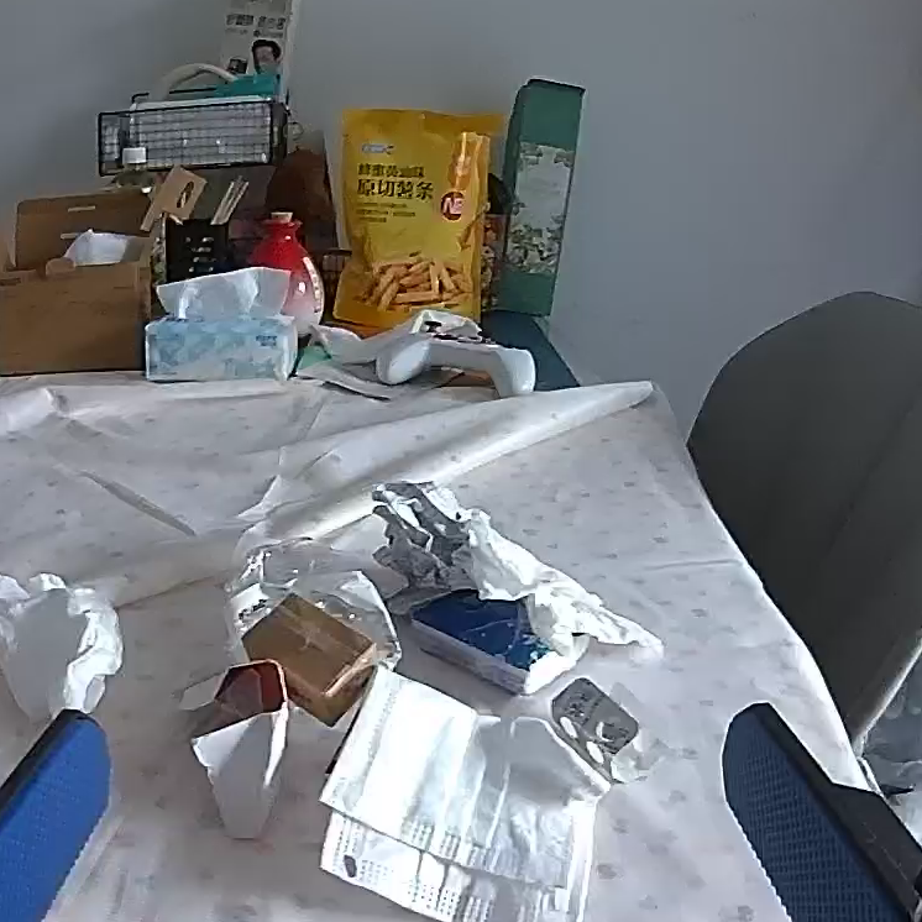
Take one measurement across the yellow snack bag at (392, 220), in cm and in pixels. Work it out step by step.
Actual size ≈ 17.7 cm
Endpoints: (343, 218), (482, 225)
Apparent size = sqrt((482 - 343)^2 + (225 - 218)^2) = 139 px
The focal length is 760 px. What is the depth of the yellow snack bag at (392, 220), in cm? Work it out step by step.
Distance = focal length * actual size / apparent size = 760 * 17.7 / 139 = 96.8 cm
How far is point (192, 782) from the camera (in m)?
0.28
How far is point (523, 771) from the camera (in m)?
0.28
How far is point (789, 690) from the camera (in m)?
0.35
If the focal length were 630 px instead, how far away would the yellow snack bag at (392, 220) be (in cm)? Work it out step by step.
Distance = focal length * actual size / apparent size = 630 * 17.7 / 139 = 80.2 cm
